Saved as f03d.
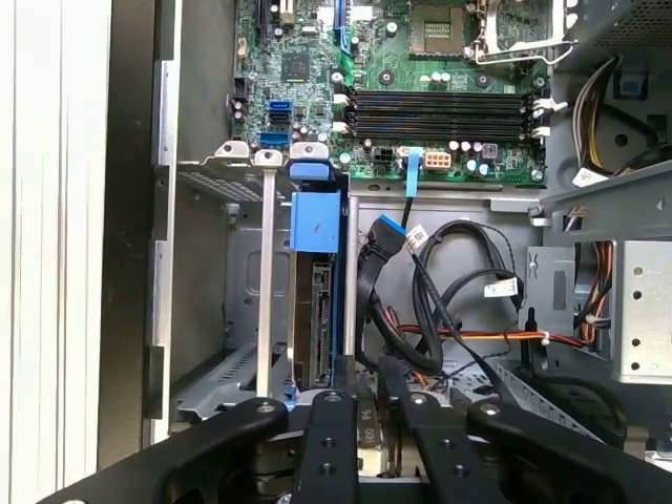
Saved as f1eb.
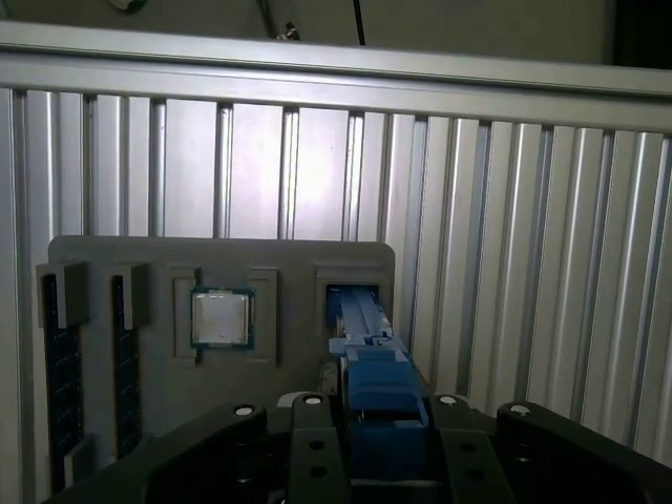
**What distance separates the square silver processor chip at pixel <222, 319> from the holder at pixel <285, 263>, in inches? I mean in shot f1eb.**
Around 1.9 in.

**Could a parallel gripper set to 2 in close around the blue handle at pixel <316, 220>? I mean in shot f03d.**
Yes.

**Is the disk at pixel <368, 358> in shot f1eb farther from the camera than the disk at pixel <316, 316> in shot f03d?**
No.

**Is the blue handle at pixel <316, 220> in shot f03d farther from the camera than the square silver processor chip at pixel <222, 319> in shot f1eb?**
No.

